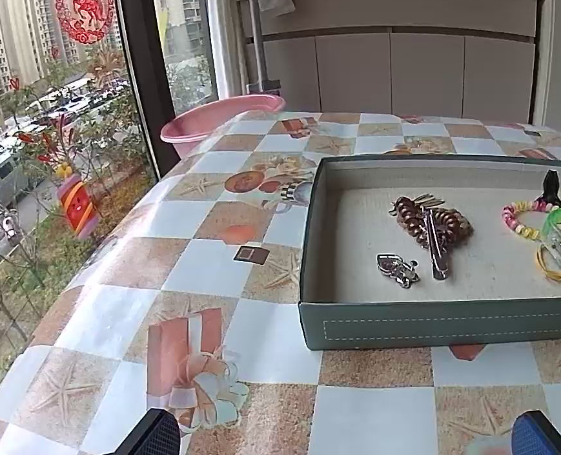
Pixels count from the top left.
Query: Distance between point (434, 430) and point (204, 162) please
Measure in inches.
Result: 15.8 in
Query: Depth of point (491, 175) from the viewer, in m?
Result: 0.354 m
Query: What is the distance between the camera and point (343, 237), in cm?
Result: 31.5 cm
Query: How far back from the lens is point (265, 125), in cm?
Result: 59.5 cm
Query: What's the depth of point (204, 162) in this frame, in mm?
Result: 482 mm
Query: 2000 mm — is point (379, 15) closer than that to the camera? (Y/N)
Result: Y
